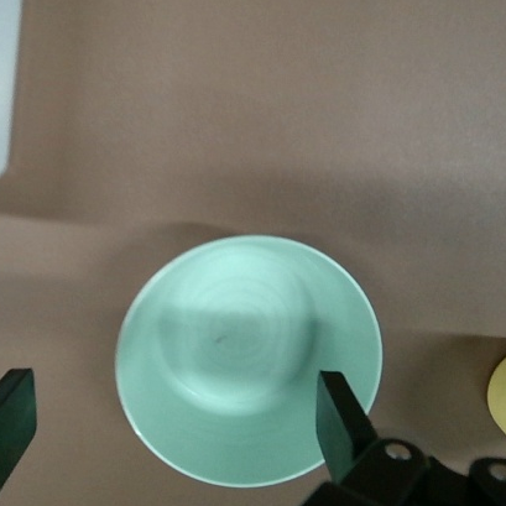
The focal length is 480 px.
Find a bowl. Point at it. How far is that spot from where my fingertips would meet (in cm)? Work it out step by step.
Where the fingertips would meet: at (175, 399), depth: about 16.4 cm
Bowl: at (230, 333), depth: about 25.5 cm
Forward = object depth - fingertip depth = 25.5 - 16.4 = 9.1 cm
Right of the fingertips: about 2.4 cm
Down from the fingertips: about -0.1 cm
Straight-line distance = sqrt(forward^2 + right^2 + down^2) = sqrt(9.1^2 + 2.4^2 + (-0.1)^2) = 9.4 cm
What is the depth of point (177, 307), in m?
0.25
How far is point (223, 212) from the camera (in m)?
0.25
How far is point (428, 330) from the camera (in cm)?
26.3
